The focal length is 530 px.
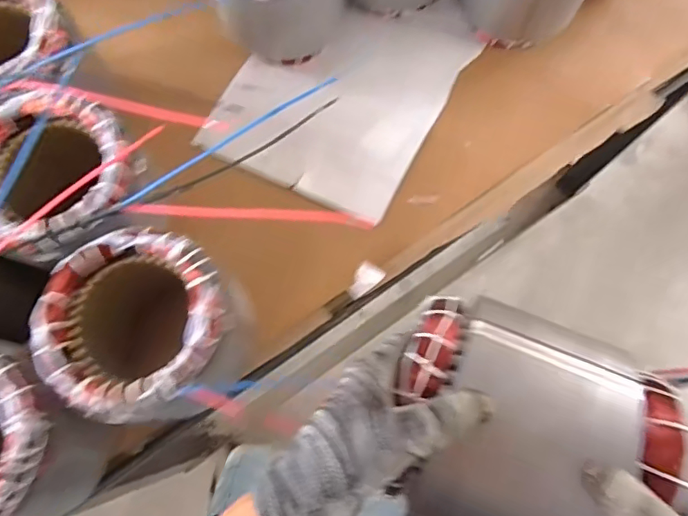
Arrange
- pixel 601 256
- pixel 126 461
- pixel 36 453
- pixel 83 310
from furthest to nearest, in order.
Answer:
pixel 601 256
pixel 126 461
pixel 83 310
pixel 36 453

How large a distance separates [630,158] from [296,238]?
1277 mm

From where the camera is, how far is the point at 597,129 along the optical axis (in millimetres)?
607

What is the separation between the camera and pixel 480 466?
31.6 centimetres

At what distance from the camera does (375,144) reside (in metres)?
0.617

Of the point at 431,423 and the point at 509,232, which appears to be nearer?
the point at 431,423

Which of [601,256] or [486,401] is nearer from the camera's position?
[486,401]

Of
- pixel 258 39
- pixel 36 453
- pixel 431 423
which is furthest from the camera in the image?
pixel 258 39

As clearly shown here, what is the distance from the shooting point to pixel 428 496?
0.328 metres

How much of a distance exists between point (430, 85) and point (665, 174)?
1.131 metres

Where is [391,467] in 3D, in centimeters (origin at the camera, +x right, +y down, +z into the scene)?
(2.4, 10.4, 28.0)

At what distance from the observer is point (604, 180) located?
1547 millimetres

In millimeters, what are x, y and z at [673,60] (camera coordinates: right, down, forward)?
(408, -246, 640)

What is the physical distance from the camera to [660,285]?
1.423 meters

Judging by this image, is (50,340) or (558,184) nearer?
(50,340)

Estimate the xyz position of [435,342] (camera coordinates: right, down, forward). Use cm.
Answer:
(5.6, 5.0, 33.3)

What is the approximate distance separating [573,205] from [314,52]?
957 millimetres

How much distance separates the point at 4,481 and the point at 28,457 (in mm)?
19

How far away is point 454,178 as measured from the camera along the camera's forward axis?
60.8 cm

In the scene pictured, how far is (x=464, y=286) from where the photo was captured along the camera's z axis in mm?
1423

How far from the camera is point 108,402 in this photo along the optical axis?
0.402 metres

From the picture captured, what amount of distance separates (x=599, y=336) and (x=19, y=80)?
4.365ft

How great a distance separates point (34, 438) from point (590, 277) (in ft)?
4.186
